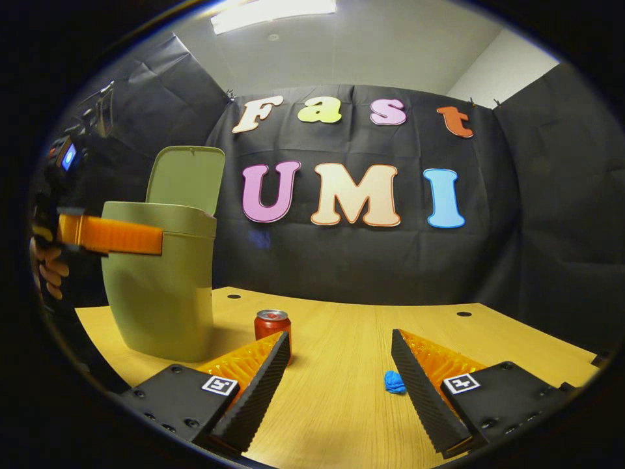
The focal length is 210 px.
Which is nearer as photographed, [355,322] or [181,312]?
[181,312]

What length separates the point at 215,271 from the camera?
38.41 inches

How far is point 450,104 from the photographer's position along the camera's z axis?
81.4 centimetres

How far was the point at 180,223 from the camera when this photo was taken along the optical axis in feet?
0.866

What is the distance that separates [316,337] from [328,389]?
0.207m

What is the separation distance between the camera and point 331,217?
827 mm

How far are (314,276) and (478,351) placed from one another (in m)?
0.665

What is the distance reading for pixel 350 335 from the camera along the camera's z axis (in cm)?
44.7

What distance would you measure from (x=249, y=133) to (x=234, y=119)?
0.278 metres

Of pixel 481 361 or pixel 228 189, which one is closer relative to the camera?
pixel 481 361

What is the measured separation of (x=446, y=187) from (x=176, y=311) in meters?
0.977

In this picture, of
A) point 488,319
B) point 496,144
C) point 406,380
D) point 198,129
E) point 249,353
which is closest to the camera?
point 406,380

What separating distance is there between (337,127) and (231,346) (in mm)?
1084

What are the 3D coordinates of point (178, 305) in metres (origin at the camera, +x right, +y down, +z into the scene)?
(-0.214, 0.120, 0.254)

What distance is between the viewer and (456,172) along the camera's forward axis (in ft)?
2.404

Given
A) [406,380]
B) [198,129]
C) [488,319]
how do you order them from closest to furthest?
[406,380] < [488,319] < [198,129]

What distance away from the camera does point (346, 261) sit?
2.606ft

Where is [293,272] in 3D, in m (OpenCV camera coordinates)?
(-0.083, 0.180, 0.854)

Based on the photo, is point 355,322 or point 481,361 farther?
point 355,322

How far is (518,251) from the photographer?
58.1 centimetres

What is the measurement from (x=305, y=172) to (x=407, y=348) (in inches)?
35.06

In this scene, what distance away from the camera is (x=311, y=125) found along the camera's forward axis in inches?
37.72

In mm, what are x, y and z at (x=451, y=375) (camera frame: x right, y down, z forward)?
(66, 81, 61)
